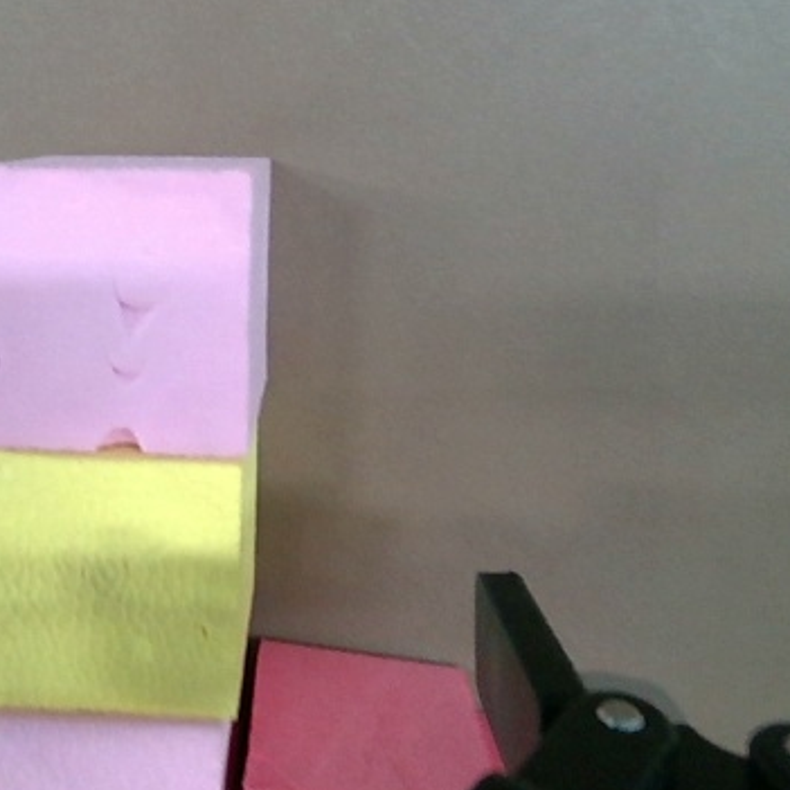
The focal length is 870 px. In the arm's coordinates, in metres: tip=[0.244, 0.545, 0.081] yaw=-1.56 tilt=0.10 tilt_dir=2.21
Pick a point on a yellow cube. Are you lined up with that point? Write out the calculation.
Yellow cube: at (118, 559)
Going straight down, the gripper lands at: (237, 527)
Offset right in the picture: about -0.026 m
Offset up in the picture: about -0.008 m
Picture right, in the arm's axes = (cos(yaw), sin(yaw)) = (cos(-1.56), sin(-1.56)) = (0.011, -1.000)
Picture up, in the arm's axes = (-sin(yaw), cos(yaw)) = (1.000, 0.011)
Move = offset right * picture right + offset up * picture up = -0.026 * (0.011, -1.000) + (-0.008) * (1.000, 0.011) = (-0.008, 0.026) m
Target = tip + move = (0.244, 0.545) + (-0.008, 0.026) = (0.236, 0.571) m
Length of the move = sqrt((-0.008)^2 + 0.026^2) = 0.027 m
Lined up (within 0.02 m)? 0.027 >= 0.02, so no
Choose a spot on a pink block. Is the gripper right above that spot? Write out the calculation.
Pink block: at (352, 728)
Going straight down, the gripper lands at: (237, 527)
Offset right in the picture: about 0.025 m
Offset up in the picture: about -0.065 m
Picture right, in the arm's axes = (cos(yaw), sin(yaw)) = (cos(-1.56), sin(-1.56)) = (0.011, -1.000)
Picture up, in the arm's axes = (-sin(yaw), cos(yaw)) = (1.000, 0.011)
Move = offset right * picture right + offset up * picture up = 0.025 * (0.011, -1.000) + (-0.065) * (1.000, 0.011) = (-0.065, -0.026) m
Target = tip + move = (0.244, 0.545) + (-0.065, -0.026) = (0.179, 0.519) m
Length of the move = sqrt((-0.065)^2 + (-0.026)^2) = 0.070 m
Lined up (within 0.02 m)? 0.070 >= 0.02, so no
